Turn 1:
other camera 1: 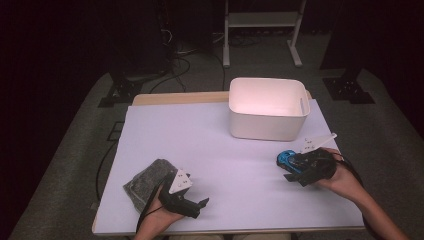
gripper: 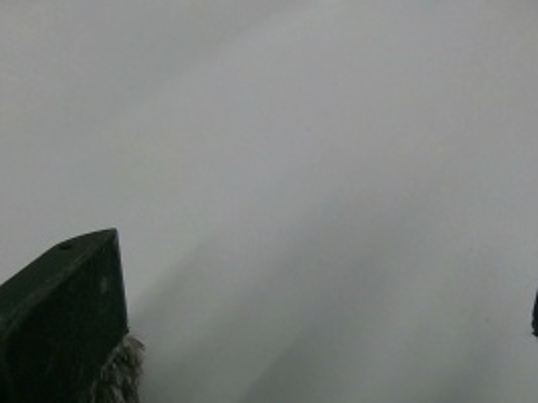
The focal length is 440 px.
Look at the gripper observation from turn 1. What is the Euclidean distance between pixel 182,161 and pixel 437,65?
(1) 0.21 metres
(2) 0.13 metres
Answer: (2) 0.13 metres
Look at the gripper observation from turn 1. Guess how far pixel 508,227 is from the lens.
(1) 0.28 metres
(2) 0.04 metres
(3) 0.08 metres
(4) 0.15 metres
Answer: (4) 0.15 metres
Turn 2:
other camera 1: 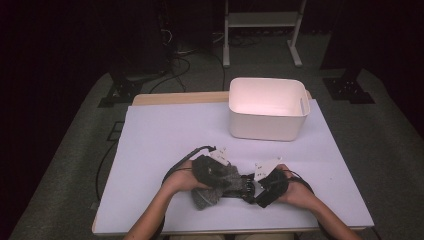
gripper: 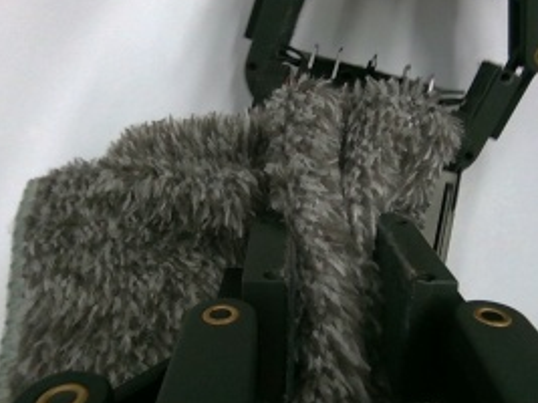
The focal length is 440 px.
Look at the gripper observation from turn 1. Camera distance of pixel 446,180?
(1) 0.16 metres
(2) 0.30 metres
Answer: (1) 0.16 metres
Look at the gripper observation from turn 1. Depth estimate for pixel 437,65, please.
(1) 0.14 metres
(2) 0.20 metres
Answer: (2) 0.20 metres
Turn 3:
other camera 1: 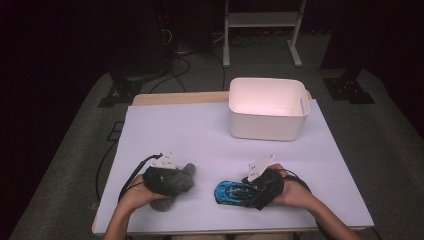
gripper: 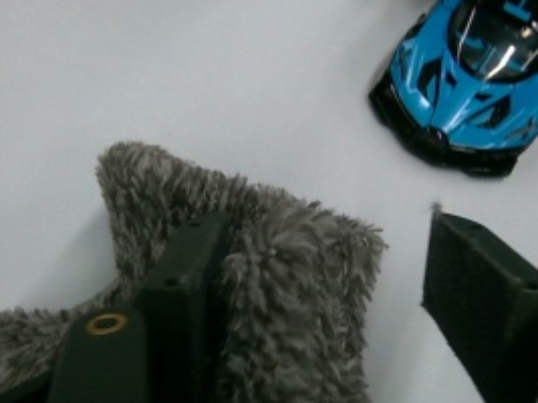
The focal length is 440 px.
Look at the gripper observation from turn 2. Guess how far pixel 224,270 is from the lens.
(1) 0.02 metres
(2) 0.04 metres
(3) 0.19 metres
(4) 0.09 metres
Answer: (4) 0.09 metres
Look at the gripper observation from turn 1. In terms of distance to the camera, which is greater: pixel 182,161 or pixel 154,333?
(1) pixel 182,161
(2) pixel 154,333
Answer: (1) pixel 182,161
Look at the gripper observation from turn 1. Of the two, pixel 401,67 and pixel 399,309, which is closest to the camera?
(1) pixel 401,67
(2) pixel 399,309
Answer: (2) pixel 399,309
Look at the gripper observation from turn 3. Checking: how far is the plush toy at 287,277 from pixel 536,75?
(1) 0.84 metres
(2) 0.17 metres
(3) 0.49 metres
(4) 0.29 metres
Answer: (2) 0.17 metres
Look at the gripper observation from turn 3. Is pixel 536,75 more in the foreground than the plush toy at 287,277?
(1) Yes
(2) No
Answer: (2) No
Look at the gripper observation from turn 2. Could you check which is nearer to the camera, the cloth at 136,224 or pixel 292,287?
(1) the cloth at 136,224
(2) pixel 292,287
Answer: (2) pixel 292,287
